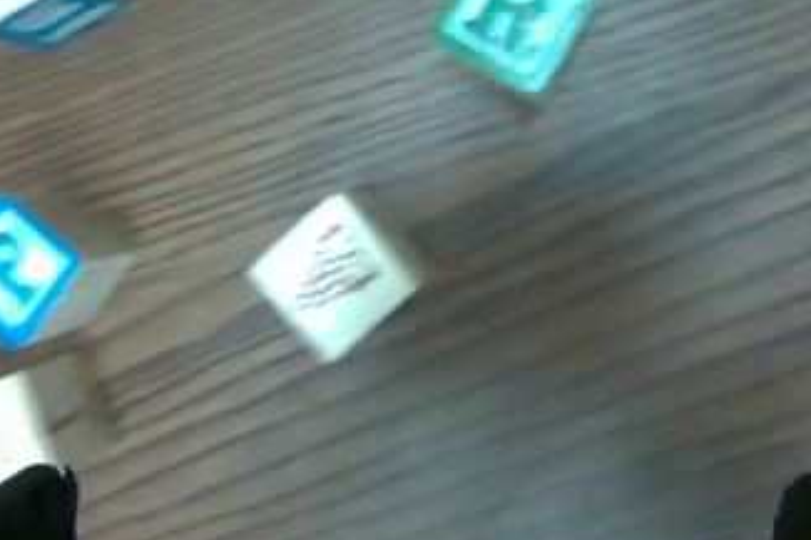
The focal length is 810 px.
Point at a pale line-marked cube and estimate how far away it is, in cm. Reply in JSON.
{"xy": [334, 274], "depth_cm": 19.4}
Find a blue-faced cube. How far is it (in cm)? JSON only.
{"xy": [11, 267], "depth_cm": 20.4}
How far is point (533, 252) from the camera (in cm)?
21.7
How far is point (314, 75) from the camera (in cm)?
22.2
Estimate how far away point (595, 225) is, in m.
0.214
